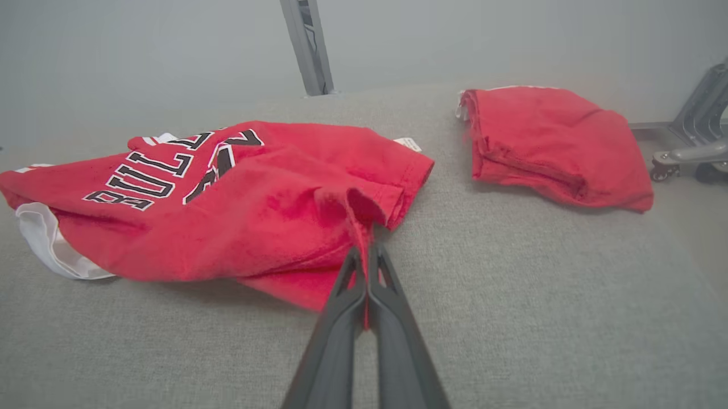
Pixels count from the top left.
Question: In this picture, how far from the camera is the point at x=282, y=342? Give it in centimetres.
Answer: 19.7

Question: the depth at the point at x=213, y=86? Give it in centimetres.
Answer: 69.5

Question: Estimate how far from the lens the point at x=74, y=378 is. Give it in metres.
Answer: 0.212

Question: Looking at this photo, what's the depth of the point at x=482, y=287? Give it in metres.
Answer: 0.201

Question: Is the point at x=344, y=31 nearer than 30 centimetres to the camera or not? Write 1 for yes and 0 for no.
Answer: 0

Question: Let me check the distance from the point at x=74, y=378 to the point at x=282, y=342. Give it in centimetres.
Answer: 18.0

